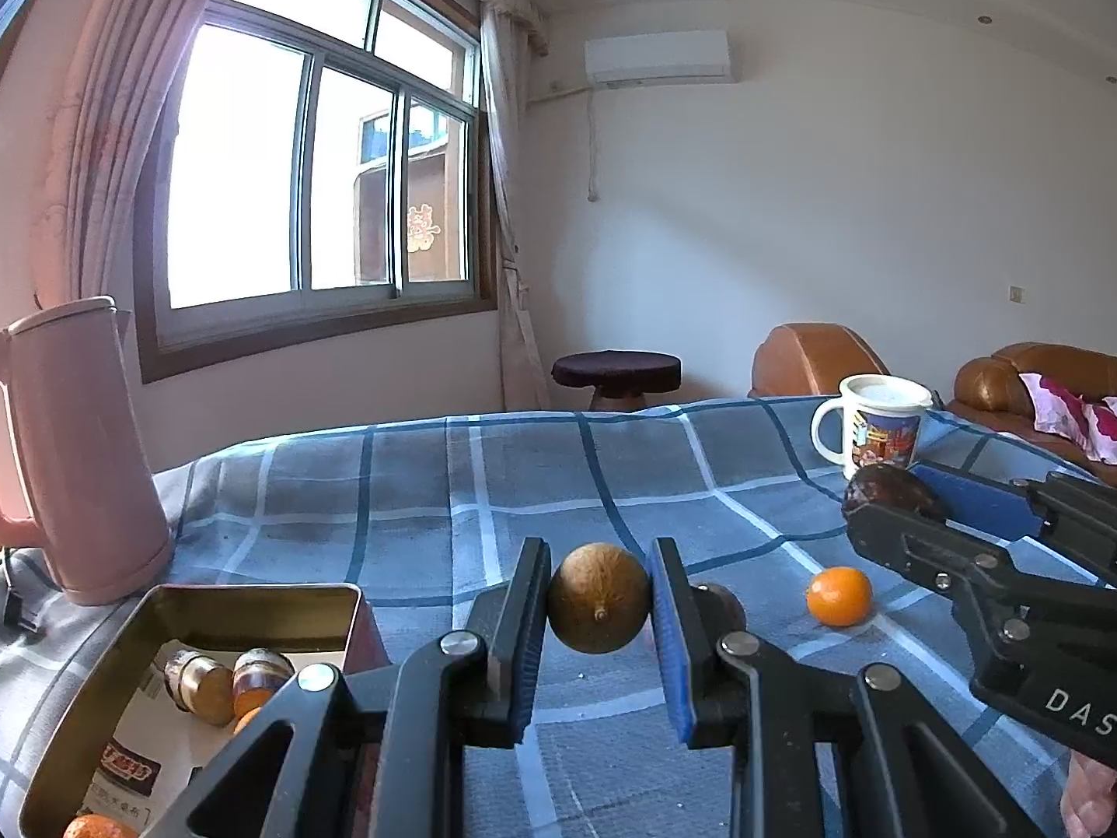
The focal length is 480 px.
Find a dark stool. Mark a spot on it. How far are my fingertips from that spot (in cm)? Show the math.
Where the fingertips would meet: pixel (591, 553), depth: about 13.1 cm
Dark stool: pixel (616, 375), depth: about 213.3 cm
Ahead = object depth - fingertip depth = 213.3 - 13.1 = 200.2 cm
Right of the fingertips: about 10.8 cm
Down from the fingertips: about -27.1 cm
Total distance = sqrt(ahead^2 + right^2 + down^2) = sqrt(200.2^2 + 10.8^2 + (-27.1)^2) = 202.3 cm
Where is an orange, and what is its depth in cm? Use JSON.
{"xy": [839, 597], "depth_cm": 23.3}
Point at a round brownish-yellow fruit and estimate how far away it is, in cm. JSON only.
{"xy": [598, 598], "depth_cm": 10.3}
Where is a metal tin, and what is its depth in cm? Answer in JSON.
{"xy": [200, 604], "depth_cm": 19.2}
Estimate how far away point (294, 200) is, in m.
1.181
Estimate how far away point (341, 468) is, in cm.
38.7
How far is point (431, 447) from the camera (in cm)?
42.1
